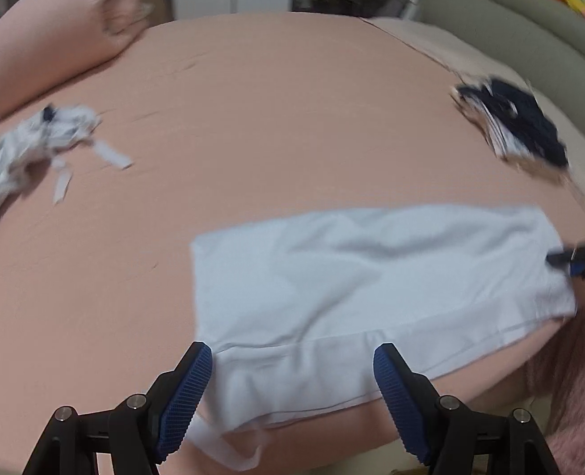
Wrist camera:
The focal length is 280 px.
farther one between the surface at [90, 346] and the surface at [327, 119] = The surface at [327, 119].
peach sheet pixel = [273, 115]
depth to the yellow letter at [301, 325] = Not in frame.
estimated 3D distance, the surface at [161, 269] to the surface at [477, 290] = 29.0 cm.
pixel of the pale blue-white garment = [363, 280]
